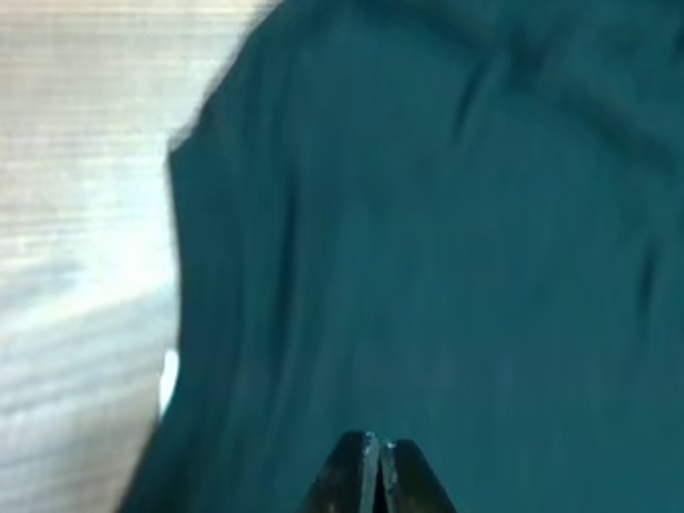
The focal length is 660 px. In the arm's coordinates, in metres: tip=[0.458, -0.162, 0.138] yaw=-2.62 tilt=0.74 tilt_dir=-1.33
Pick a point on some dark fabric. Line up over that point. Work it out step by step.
Dark fabric: pixel (625, 231)
Going straight down, the gripper lands at: (277, 427)
Offset right in the image: about 0.142 m
Offset up in the image: about 0.081 m
Image right, in the arm's axes = (cos(yaw), sin(yaw)) = (cos(-2.62), sin(-2.62)) = (-0.867, -0.498)
Image up, in the arm's axes = (-sin(yaw), cos(yaw)) = (0.498, -0.867)
Move = offset right * image right + offset up * image up = 0.142 * (-0.867, -0.498) + 0.081 * (0.498, -0.867) = (-0.083, -0.141) m
Goal = tip + move = (0.458, -0.162) + (-0.083, -0.141) = (0.375, -0.303) m
Length of the move = sqrt((-0.083)^2 + (-0.141)^2) = 0.164 m
Already lined up (within 0.02 m)? 0.164 >= 0.02, so no
